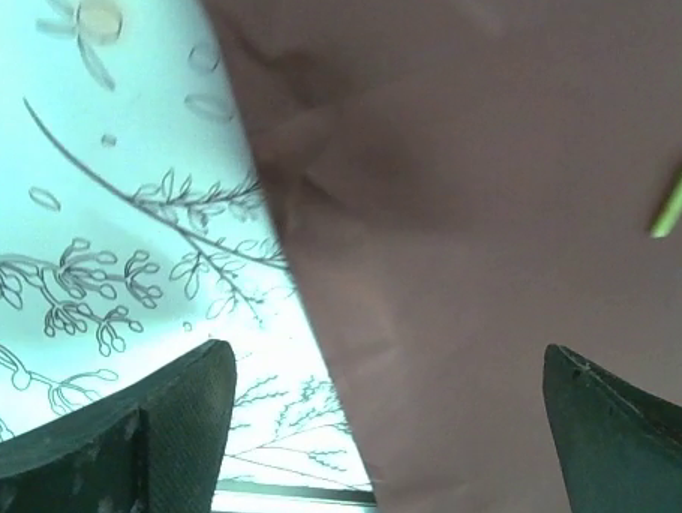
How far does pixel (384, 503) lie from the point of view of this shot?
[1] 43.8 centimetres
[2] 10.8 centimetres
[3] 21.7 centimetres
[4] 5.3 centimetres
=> 3
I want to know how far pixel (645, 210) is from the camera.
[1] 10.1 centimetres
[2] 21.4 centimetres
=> 2
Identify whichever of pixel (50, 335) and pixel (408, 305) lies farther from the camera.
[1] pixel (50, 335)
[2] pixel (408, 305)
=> 2
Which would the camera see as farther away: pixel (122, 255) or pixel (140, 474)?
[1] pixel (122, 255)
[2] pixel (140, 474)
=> 1
